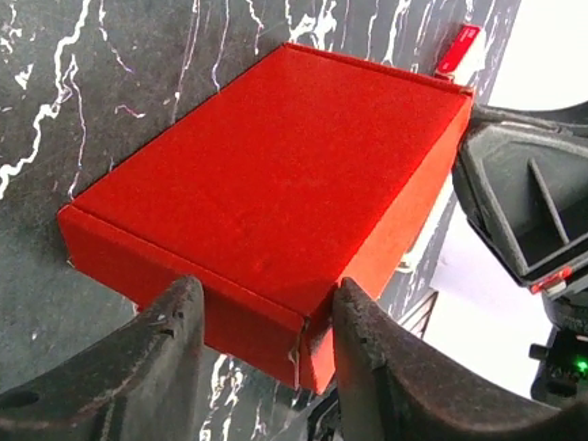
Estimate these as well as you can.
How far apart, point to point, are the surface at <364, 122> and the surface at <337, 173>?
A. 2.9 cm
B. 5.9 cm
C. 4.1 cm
A
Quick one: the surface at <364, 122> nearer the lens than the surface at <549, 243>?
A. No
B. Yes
B
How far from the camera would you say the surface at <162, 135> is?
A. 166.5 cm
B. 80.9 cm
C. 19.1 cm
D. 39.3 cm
C
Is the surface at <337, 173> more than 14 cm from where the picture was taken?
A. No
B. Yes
B
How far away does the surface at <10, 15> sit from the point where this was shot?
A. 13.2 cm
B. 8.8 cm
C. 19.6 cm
A
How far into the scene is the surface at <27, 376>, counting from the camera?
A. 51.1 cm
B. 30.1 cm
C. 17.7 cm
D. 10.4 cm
C
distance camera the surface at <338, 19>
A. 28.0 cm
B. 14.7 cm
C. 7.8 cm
A
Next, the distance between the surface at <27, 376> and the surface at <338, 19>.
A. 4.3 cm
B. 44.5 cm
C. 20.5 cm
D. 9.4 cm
C
